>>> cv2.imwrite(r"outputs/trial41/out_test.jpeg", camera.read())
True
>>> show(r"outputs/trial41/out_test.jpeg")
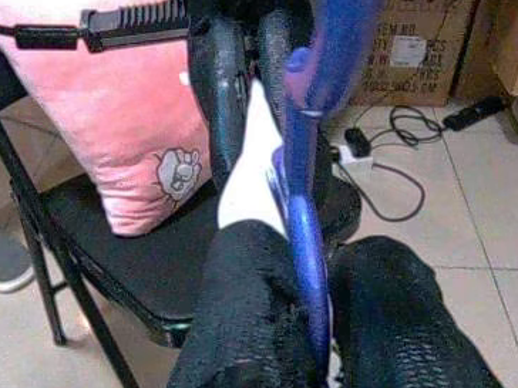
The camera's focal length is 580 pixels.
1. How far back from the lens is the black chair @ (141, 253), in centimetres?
78.4 centimeters
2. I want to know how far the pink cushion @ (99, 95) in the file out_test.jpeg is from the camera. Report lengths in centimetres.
70.9 centimeters
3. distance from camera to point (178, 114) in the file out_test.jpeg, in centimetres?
76.3 centimeters
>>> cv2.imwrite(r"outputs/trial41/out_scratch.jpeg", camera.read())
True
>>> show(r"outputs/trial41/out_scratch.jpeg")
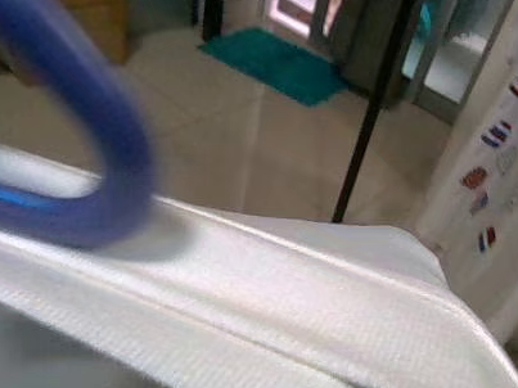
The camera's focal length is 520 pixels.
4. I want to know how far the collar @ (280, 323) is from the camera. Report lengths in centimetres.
7.1 centimeters
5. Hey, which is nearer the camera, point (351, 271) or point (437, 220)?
Point (351, 271)
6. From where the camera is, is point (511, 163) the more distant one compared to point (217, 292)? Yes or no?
Yes
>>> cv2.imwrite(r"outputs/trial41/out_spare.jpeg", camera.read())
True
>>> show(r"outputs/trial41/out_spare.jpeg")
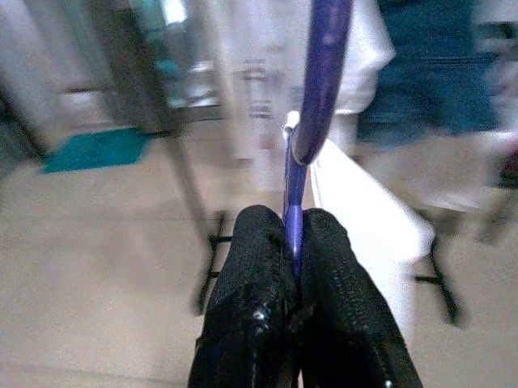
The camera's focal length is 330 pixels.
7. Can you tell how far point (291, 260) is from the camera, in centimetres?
7.4 centimeters
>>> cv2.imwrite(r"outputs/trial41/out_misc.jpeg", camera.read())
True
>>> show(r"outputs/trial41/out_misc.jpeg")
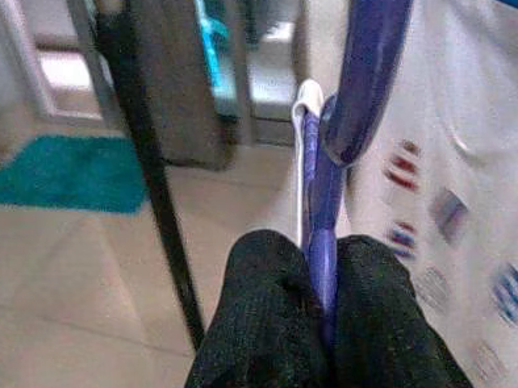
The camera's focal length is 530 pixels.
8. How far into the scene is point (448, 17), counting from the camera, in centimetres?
33.9 centimeters
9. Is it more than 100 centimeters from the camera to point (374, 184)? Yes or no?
No
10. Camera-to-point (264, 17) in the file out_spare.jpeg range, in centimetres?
57.9 centimeters
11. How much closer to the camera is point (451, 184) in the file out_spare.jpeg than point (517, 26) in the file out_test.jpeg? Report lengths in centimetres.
71.1 centimeters
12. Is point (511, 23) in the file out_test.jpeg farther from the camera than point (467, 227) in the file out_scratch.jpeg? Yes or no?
Yes
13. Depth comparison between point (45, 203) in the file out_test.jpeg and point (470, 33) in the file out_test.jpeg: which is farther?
Point (470, 33) in the file out_test.jpeg
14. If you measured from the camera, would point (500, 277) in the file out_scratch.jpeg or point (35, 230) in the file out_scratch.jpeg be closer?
Point (35, 230) in the file out_scratch.jpeg
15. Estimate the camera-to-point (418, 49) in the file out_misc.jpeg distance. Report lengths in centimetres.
37.3 centimeters
